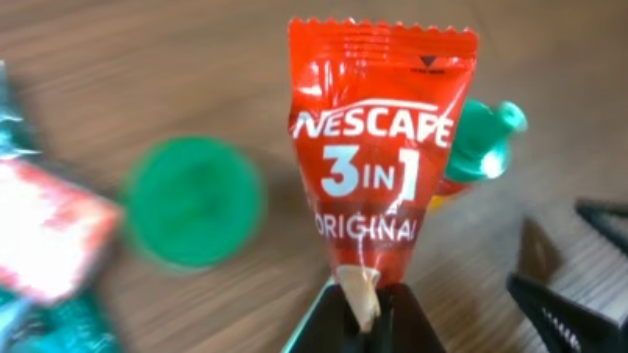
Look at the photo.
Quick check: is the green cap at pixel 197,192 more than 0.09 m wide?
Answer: nope
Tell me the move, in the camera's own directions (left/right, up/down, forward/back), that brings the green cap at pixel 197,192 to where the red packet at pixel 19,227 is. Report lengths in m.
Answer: 0.095 m left, then 0.019 m down, then 0.007 m forward
